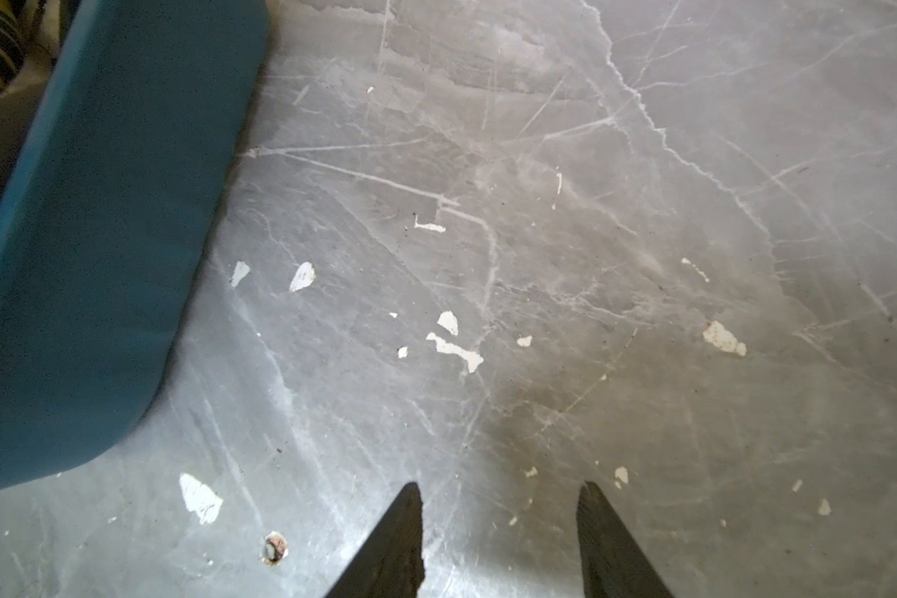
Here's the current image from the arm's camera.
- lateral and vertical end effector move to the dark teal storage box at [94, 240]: 12 cm to the left, 6 cm up.
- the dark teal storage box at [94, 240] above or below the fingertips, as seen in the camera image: Above.
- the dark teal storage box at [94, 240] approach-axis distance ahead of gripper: 4 cm.
